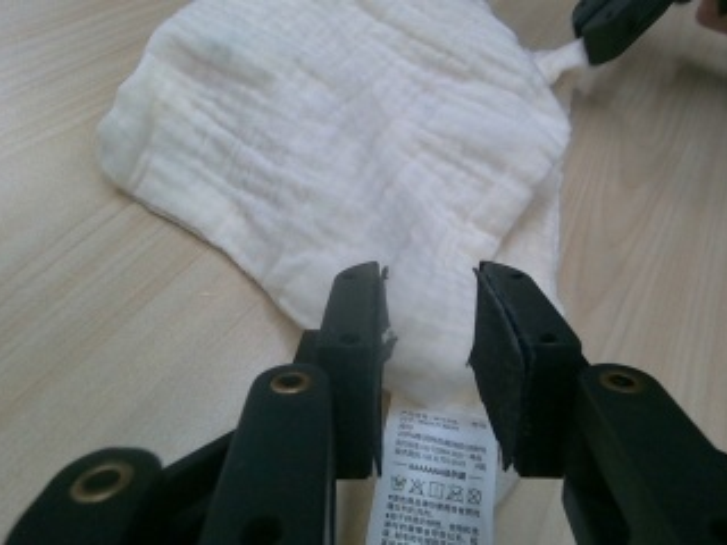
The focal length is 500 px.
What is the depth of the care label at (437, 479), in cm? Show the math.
Actual span: about 3.1 cm
Edges: (382, 475), (493, 483)
Span in the image = sqrt((493 - 382)^2 + (483 - 475)^2) = 111 px
Depth = focal length * actual span / span in the image = 500 * 3.1 / 111 = 14.0 cm
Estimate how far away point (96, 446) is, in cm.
12.2
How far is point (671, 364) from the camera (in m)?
0.175
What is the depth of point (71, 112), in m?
0.184
